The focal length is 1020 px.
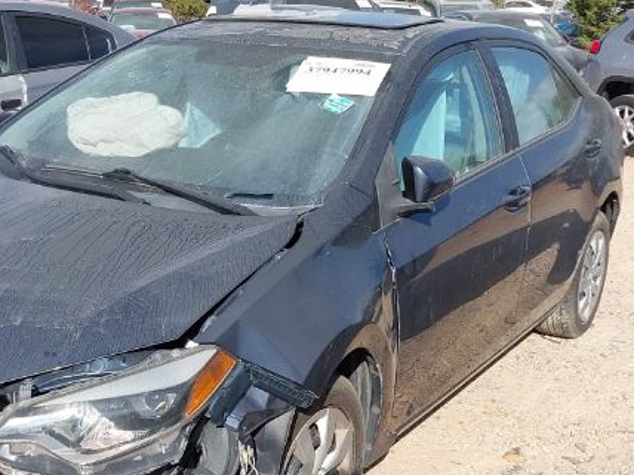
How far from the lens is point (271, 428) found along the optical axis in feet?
9.14

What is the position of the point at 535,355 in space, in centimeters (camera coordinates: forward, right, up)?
(555, 115, -63)

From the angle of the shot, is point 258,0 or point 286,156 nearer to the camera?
point 286,156

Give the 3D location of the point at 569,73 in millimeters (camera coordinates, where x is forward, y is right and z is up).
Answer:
(5530, 1281, 833)

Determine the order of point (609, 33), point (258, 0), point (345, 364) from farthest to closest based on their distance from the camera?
point (258, 0) → point (609, 33) → point (345, 364)

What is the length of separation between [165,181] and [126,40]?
15.3 feet

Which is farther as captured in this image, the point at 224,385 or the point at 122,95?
the point at 122,95

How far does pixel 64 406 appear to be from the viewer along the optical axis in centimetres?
253

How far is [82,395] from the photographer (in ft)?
8.31

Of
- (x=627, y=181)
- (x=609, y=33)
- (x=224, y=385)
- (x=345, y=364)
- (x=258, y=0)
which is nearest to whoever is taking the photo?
(x=224, y=385)

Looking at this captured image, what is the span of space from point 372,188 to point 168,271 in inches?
34.3

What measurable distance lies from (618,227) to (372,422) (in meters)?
5.65

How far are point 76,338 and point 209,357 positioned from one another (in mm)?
352

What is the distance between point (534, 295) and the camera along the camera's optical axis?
189 inches

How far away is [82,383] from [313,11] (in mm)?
2487

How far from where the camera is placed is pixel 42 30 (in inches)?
283

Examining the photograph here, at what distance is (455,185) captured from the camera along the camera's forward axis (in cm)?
394

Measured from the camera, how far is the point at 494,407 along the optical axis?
15.8ft

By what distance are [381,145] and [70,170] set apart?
1129 millimetres

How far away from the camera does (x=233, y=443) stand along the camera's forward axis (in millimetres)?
2661

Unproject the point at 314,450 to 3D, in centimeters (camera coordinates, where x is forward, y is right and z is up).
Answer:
(306, -1, -64)

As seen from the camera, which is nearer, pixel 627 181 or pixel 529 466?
pixel 529 466

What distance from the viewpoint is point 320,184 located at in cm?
342
